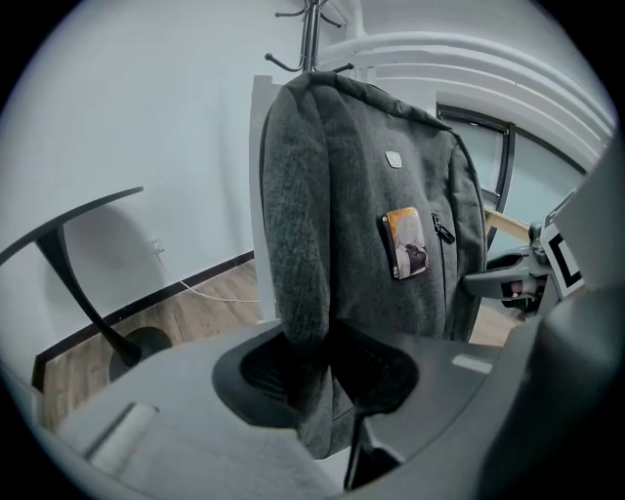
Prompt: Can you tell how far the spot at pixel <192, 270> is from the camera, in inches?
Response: Depth: 35.2 in.

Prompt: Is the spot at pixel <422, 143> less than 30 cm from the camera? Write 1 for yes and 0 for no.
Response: 1

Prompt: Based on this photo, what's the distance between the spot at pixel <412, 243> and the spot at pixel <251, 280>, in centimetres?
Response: About 111.3 cm.

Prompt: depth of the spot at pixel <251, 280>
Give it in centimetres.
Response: Its depth is about 106.2 cm.

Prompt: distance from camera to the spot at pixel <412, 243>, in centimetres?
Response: Close to 14.2 cm.

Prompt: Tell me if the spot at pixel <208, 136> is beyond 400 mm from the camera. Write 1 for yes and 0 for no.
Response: 1

